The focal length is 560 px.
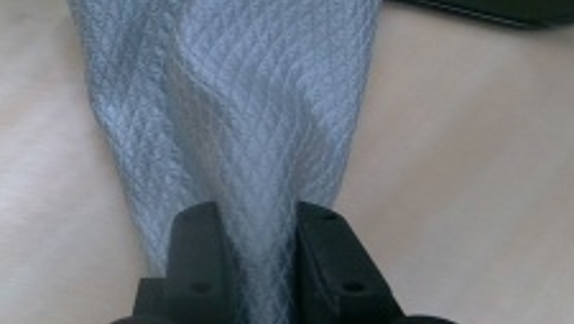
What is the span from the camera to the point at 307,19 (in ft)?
0.330

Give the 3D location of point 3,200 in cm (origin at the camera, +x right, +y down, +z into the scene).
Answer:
(-6.4, 0.8, 11.8)

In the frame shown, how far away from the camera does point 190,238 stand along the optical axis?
8.0 centimetres

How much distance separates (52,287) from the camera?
4.62 inches

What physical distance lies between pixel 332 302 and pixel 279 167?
24mm

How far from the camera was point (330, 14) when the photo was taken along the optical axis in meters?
0.103

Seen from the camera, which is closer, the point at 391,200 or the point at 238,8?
the point at 238,8

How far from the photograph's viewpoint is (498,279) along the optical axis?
15.4cm

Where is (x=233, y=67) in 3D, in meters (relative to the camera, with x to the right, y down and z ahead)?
(-0.009, -0.015, 0.088)

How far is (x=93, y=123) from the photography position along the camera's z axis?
0.129m

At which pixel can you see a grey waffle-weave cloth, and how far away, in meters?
(235, 62), 0.089 meters

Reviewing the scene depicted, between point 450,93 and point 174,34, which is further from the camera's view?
point 450,93

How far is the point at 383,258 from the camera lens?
14.5cm

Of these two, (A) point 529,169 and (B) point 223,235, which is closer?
(B) point 223,235

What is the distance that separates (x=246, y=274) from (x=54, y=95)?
7.4 centimetres

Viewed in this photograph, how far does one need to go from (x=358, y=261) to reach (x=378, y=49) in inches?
3.63

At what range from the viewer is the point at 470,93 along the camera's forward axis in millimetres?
165

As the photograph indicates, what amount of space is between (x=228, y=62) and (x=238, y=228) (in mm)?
26
